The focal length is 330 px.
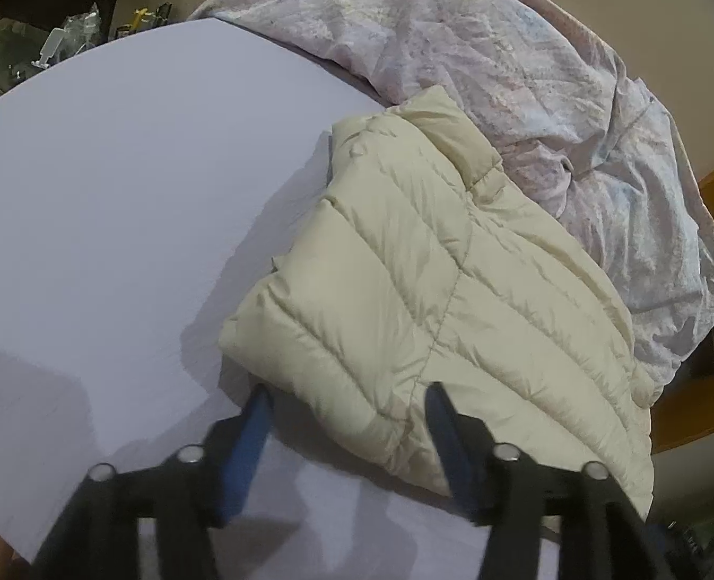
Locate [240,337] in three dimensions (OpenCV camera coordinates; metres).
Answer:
(-0.042, 0.017, 0.110)

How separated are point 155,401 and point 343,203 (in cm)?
11.9

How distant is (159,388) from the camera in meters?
0.120

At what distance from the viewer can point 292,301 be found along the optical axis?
10.7 centimetres

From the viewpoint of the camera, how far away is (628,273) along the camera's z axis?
0.411 m

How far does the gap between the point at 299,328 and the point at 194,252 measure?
91mm

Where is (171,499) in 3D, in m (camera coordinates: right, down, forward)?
(-0.042, 0.046, 0.053)

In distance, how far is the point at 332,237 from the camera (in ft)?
0.419

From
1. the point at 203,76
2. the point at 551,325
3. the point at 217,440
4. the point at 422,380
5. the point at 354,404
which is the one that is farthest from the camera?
the point at 203,76

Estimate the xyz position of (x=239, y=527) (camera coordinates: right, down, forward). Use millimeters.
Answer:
(-52, 105, 110)

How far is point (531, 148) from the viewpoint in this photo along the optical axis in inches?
14.00

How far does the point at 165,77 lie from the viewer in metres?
0.204

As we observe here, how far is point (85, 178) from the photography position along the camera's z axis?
5.35 inches

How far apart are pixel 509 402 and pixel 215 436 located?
14.3 centimetres

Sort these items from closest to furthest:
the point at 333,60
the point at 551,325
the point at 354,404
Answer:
1. the point at 354,404
2. the point at 551,325
3. the point at 333,60

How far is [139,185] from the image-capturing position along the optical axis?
0.155m

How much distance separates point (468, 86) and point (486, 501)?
41.1 centimetres

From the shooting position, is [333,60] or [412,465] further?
[333,60]

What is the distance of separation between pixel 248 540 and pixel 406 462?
0.269 ft

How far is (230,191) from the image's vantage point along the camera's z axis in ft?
0.619

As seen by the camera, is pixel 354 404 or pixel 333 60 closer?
pixel 354 404

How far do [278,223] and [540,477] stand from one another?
0.187 meters

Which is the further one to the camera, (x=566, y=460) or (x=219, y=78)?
(x=219, y=78)
